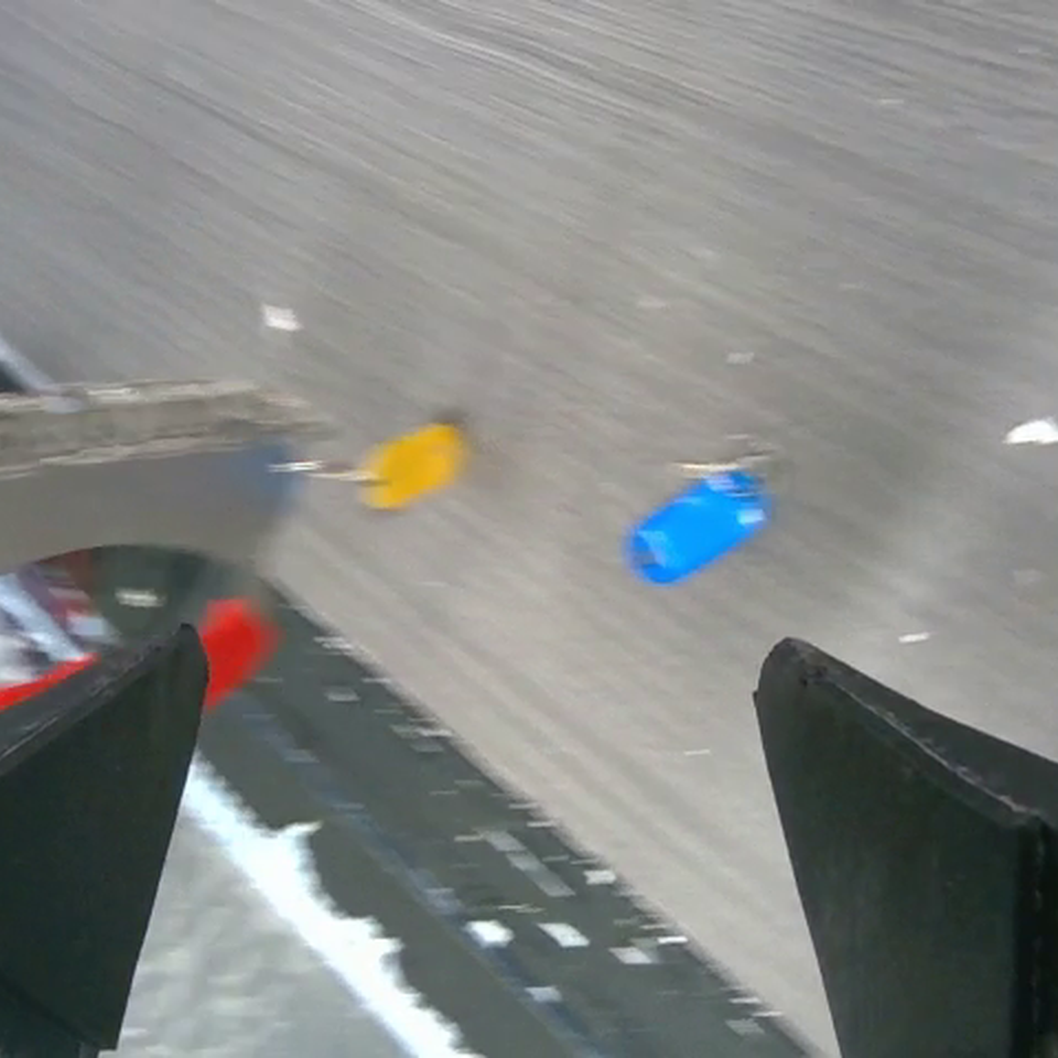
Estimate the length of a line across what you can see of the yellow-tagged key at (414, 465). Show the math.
True size ≈ 4.1 cm
Endpoints: (366, 486), (468, 442)
Apparent size = √((468 − 366)² + (486 − 442)²) = 111 px
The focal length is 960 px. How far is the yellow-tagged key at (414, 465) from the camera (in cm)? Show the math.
Depth = focal length × true size / apparent size = 960 × 4.1 / 111 = 35.5 cm
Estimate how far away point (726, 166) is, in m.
0.284
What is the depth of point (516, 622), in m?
0.341
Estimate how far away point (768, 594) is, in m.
0.289
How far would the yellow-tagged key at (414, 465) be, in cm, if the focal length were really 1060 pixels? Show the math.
Depth = focal length × true size / apparent size = 1060 × 4.1 / 111 = 39.2 cm
